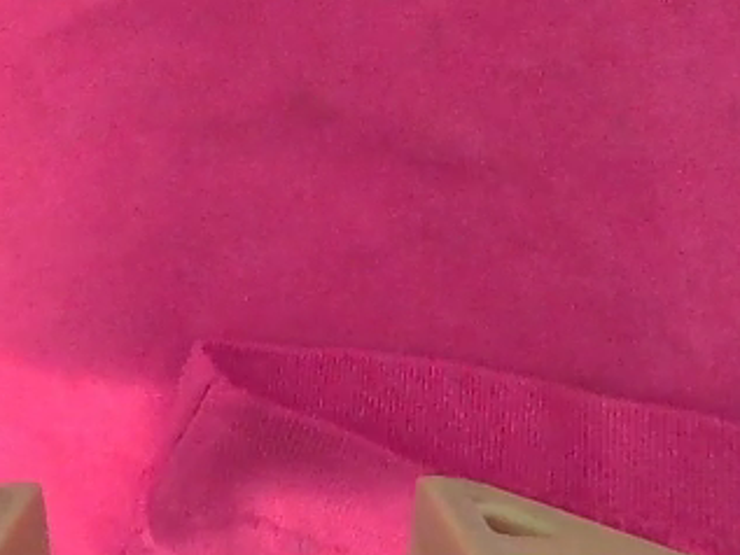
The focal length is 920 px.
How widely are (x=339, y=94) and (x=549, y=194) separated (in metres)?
0.03

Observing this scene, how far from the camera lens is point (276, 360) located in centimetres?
11.1

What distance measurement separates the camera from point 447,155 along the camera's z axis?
0.344 ft

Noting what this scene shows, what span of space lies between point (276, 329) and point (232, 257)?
0.034 feet

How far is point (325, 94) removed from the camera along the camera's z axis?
0.338 ft

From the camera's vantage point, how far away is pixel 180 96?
103mm

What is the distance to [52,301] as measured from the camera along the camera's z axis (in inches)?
4.40

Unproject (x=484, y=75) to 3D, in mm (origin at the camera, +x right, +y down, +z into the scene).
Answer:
(12, -22, 102)

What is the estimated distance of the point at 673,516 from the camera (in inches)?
4.43

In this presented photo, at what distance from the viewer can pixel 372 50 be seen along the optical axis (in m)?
0.10

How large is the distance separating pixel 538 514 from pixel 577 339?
0.03 meters

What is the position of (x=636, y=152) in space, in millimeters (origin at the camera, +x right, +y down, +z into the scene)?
(28, -14, 104)

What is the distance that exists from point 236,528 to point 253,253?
3.4 centimetres

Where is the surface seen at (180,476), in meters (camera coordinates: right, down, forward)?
(-0.023, 0.024, 0.112)

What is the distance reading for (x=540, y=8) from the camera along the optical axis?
0.10m

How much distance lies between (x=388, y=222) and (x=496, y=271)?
1.3cm

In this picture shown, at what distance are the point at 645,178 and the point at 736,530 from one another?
0.04 m

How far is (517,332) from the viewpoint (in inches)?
4.37
